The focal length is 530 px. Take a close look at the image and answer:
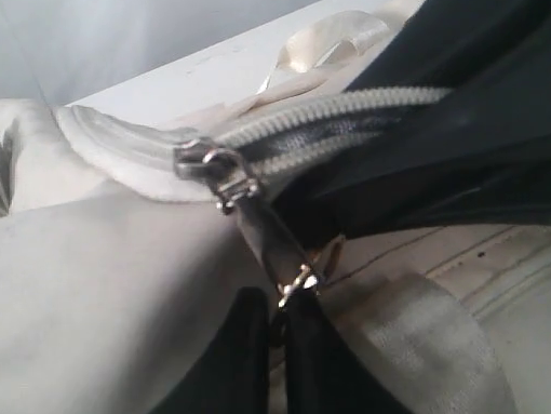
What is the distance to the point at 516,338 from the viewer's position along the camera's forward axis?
0.195m

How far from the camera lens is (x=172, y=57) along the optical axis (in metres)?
0.745

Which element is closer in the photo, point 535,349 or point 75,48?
point 535,349

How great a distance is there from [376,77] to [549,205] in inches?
2.01

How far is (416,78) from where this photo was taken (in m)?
0.113

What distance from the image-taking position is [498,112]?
0.102m

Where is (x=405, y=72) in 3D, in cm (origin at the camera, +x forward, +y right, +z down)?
(11.4, 2.8, -2.9)

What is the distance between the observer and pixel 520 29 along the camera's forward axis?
104 millimetres

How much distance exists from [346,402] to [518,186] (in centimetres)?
7.8

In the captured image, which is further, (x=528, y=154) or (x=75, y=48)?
(x=75, y=48)

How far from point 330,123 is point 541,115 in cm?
4.0

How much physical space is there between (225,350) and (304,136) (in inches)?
1.86

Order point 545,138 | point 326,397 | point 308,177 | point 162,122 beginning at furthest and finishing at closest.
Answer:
point 162,122 → point 308,177 → point 545,138 → point 326,397

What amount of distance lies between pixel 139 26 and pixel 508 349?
63.6cm

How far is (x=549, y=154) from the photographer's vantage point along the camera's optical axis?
0.332 ft

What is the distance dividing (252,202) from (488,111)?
0.164 feet

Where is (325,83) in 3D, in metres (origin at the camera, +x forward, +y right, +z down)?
(0.405, 0.039, -0.095)

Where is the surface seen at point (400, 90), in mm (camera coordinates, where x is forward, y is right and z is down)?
(112, 26, -25)

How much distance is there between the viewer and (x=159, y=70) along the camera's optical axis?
66.6 centimetres

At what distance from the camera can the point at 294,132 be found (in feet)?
0.366

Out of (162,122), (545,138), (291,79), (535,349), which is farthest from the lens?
(162,122)

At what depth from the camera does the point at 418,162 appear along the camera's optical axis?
0.358ft

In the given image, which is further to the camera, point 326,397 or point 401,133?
point 401,133
